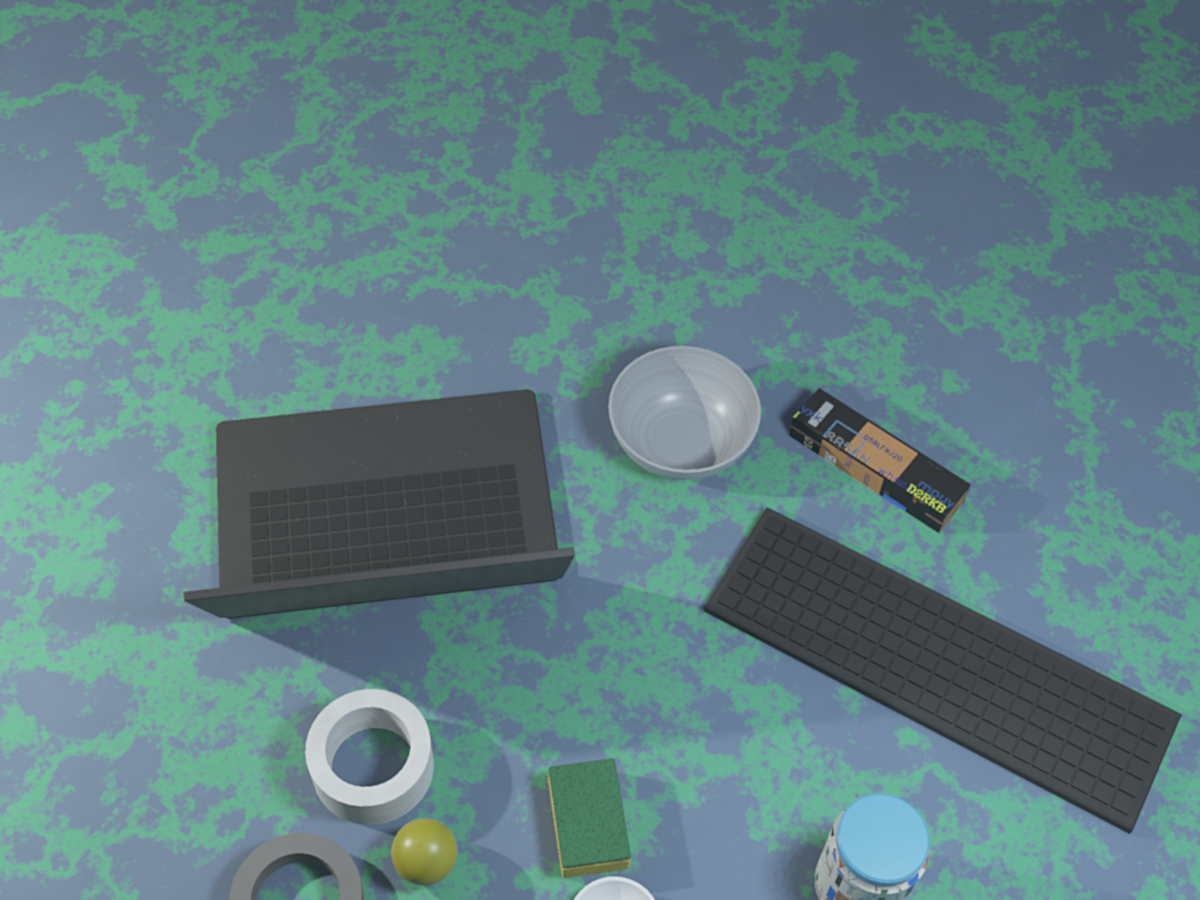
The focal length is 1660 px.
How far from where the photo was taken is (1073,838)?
148.7cm

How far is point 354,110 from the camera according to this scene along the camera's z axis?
1.943 metres

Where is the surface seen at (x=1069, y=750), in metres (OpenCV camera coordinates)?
(0.428, 0.274, 1.514)

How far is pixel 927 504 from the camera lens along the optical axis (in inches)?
64.16

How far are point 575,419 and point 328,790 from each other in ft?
1.558

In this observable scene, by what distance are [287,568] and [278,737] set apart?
0.555ft

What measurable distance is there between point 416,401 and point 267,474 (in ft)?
0.556

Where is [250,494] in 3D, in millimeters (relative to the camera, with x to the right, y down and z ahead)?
(-346, 44, 1646)

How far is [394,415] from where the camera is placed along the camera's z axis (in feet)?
5.579

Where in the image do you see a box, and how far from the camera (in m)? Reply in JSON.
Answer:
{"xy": [879, 460], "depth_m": 1.653}

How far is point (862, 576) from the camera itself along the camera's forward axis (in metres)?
1.606

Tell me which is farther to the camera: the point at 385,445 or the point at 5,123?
the point at 5,123

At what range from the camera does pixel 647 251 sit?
1839 millimetres

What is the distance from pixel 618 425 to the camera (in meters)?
1.673

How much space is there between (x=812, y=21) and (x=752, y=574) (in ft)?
2.581

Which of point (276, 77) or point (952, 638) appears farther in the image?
point (276, 77)

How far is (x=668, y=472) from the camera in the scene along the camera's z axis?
5.316ft
